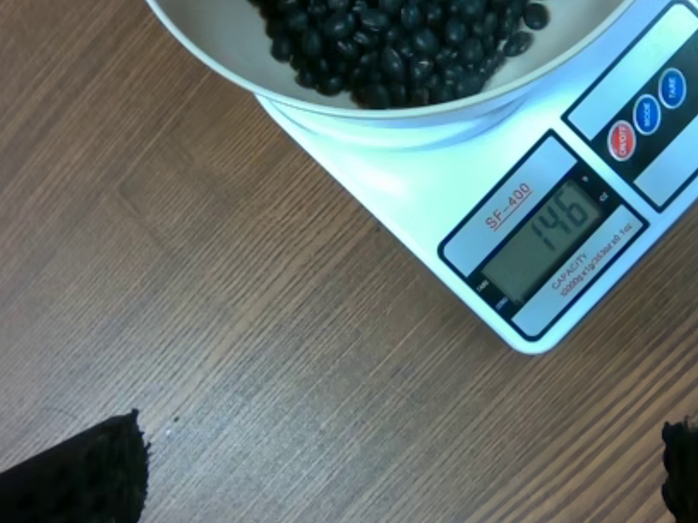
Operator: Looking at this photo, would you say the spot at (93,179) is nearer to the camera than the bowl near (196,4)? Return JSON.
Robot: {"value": false}
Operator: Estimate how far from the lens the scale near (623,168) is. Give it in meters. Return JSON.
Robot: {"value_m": 0.21}
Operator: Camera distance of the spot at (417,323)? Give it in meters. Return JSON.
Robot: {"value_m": 0.24}
